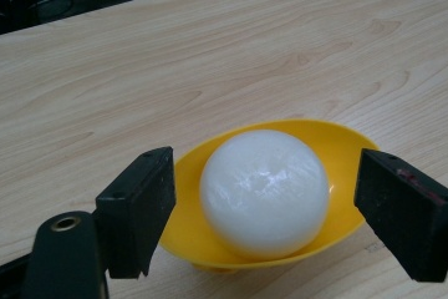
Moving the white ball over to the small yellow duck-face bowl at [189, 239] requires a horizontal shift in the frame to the left.
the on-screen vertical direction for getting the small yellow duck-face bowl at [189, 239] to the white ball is up
